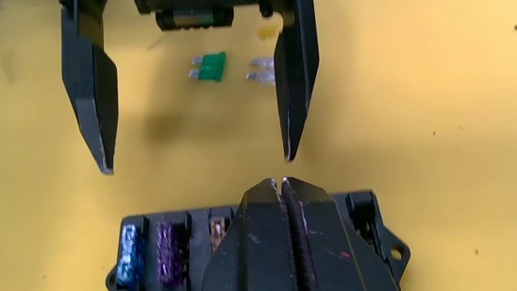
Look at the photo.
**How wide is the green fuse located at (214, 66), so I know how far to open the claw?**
~1.7 centimetres.

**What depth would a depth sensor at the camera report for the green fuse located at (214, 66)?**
~19.6 centimetres.

